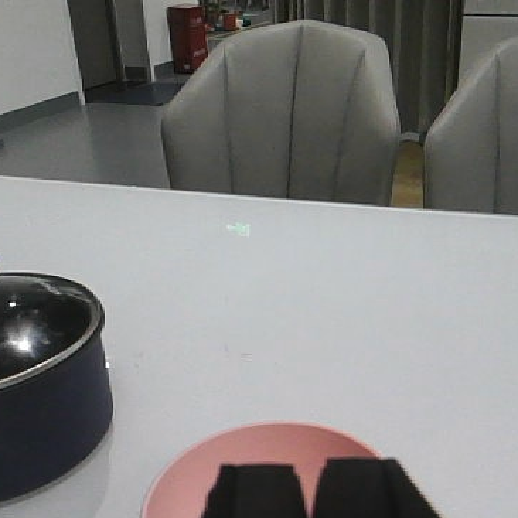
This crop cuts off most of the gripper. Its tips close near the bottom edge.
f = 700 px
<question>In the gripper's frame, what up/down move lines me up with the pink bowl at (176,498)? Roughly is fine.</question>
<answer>151 millimetres down.</answer>
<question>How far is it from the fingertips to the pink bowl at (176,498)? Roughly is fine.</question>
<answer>277 millimetres.</answer>
